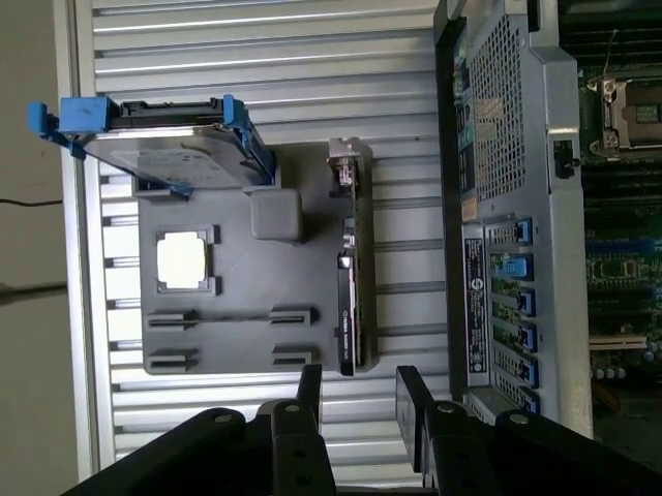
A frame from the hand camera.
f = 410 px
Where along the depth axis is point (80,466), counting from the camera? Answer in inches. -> The depth is 15.3 in.
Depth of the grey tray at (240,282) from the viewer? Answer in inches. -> I'd say 14.7 in.
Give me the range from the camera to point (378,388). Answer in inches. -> Approximately 14.9 in.
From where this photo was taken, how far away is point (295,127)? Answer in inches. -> 15.0 in, roughly.
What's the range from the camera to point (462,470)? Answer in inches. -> Estimated at 3.2 in.
